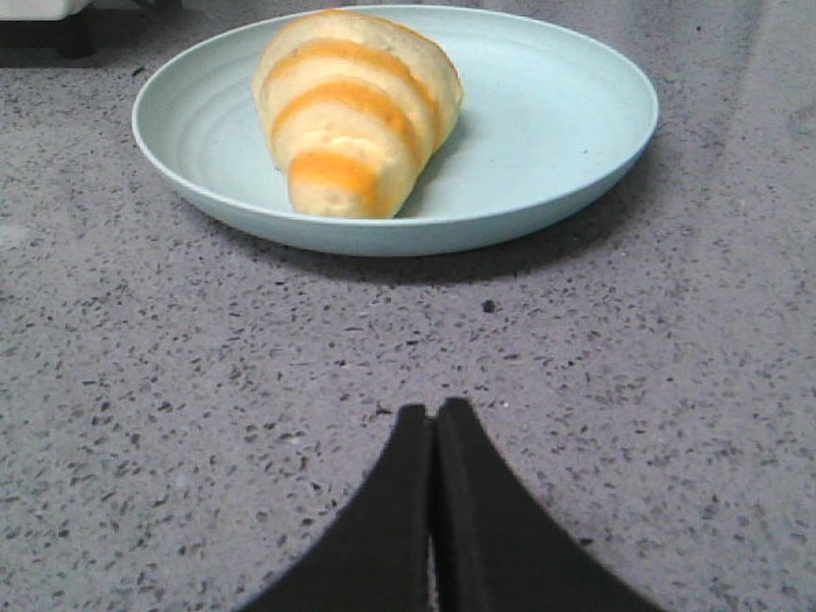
Operator: Are my fingertips within 100 mm of the pale blue plate located at (559, 121)?
Robot: no
Operator: You're trying to reach the golden-yellow ridged bread located at (357, 109). Move left or right?
Robot: left
Operator: how far away is the golden-yellow ridged bread located at (357, 109) from the camera in this shot
Robot: 221 mm
